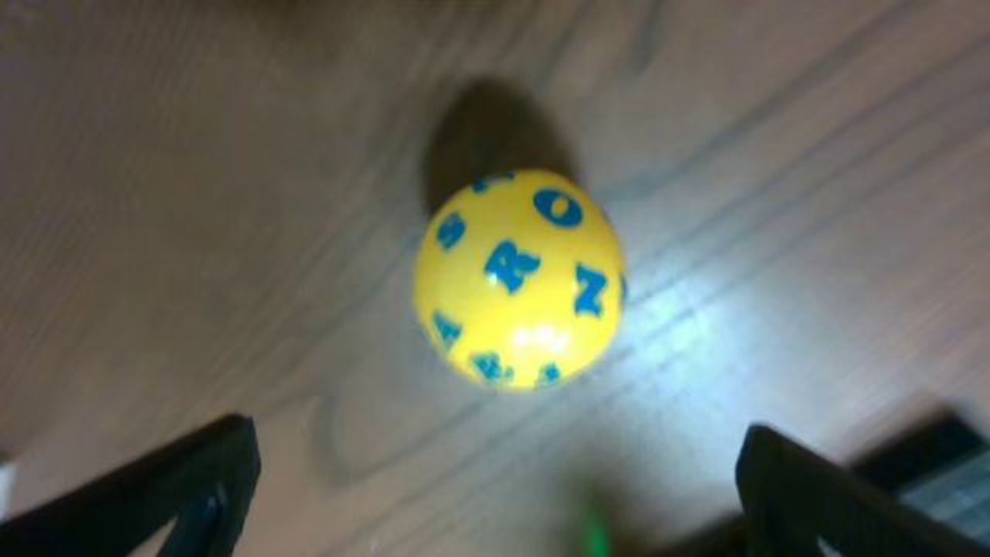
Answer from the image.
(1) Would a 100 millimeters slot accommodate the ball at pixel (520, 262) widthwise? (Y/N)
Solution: Y.
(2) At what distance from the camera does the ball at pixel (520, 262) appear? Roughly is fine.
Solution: 127 millimeters.
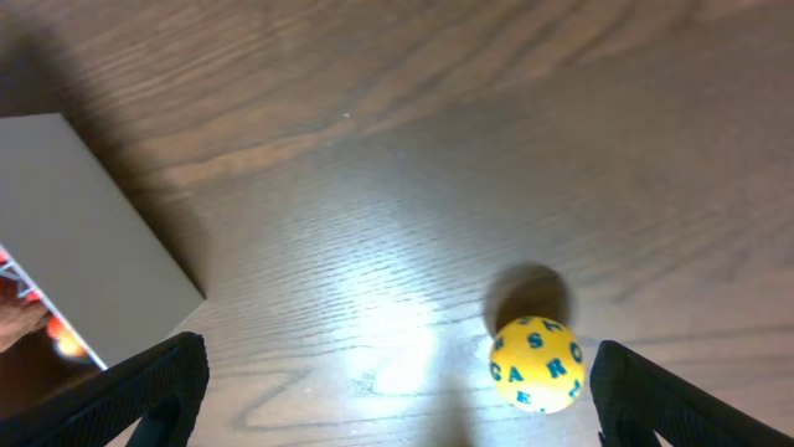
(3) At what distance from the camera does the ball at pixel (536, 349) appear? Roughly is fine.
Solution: 271 millimeters.
